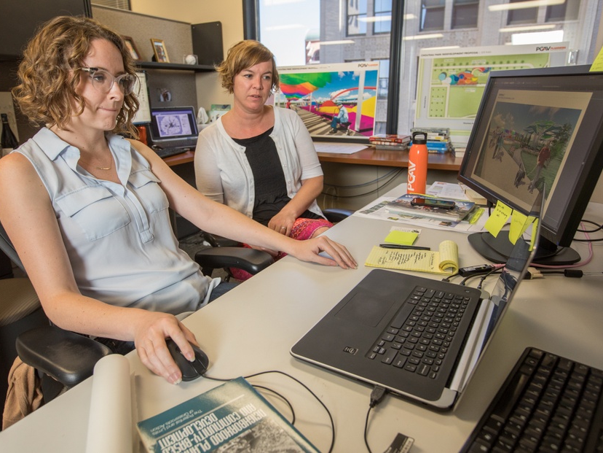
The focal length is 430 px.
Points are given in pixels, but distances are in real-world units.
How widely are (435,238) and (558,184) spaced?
0.38 meters

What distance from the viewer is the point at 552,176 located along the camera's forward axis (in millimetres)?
887

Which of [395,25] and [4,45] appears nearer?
[4,45]

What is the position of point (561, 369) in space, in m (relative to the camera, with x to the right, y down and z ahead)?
(0.37, 0.20, 0.60)

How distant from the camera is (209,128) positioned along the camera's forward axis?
5.89 feet

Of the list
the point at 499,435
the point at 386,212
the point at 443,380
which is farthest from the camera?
the point at 386,212

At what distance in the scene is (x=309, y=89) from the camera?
319cm

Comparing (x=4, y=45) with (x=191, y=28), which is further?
(x=191, y=28)

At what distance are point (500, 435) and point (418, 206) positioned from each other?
40.0 inches

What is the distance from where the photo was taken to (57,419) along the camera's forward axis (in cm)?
56

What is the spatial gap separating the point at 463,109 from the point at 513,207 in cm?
184

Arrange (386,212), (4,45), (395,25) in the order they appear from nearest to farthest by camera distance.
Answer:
(386,212)
(4,45)
(395,25)

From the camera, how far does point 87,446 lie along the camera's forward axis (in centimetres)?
47

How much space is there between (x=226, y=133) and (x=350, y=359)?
4.39 ft

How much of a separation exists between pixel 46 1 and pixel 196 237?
1.76m

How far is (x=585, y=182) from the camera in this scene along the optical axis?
0.78 meters

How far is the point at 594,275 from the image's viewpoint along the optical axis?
0.94 metres

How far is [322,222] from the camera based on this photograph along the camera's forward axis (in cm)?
164

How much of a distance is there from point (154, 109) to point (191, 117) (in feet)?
0.94

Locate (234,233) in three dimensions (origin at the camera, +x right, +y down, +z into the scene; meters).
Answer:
(-0.19, 0.02, 1.26)

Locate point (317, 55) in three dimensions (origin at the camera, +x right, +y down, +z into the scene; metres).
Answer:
(0.12, -1.33, 3.33)

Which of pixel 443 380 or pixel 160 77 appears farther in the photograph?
pixel 160 77

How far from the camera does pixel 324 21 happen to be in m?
3.26
